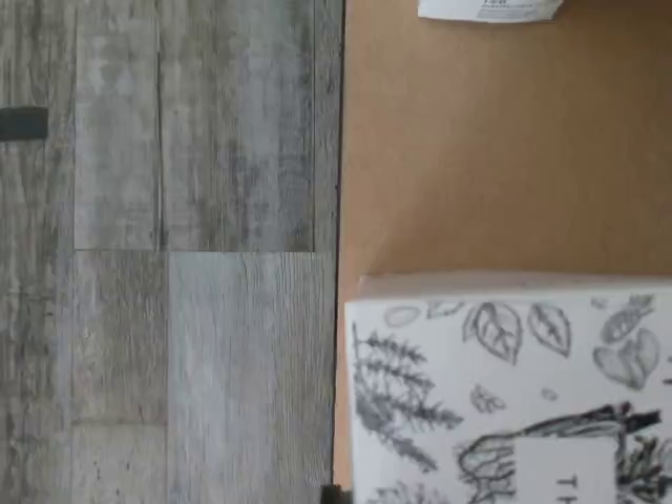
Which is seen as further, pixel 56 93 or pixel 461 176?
pixel 56 93

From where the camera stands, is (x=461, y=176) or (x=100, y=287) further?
(x=100, y=287)

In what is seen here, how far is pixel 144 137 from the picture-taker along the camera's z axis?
1.170 ft

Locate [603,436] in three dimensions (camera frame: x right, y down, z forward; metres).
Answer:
(0.038, 0.025, 0.094)

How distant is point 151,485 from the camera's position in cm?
35.5

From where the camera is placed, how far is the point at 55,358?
1.171ft

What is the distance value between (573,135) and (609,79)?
0.094 ft

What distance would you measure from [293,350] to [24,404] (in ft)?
0.504

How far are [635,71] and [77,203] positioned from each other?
0.292 meters

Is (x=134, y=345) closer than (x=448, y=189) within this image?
No

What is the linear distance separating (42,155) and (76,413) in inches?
5.72

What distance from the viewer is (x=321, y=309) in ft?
1.164

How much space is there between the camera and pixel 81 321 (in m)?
0.356

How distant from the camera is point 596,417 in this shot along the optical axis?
0.094 meters

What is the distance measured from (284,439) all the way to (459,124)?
0.196 m

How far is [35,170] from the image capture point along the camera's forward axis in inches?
14.10

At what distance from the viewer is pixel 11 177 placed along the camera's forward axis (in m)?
0.359

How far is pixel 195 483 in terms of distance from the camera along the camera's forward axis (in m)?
0.355

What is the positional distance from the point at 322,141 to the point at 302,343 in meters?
0.114

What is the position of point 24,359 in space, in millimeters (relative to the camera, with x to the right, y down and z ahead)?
(-180, 54, 358)

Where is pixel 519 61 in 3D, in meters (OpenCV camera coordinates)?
(0.076, -0.088, 0.278)
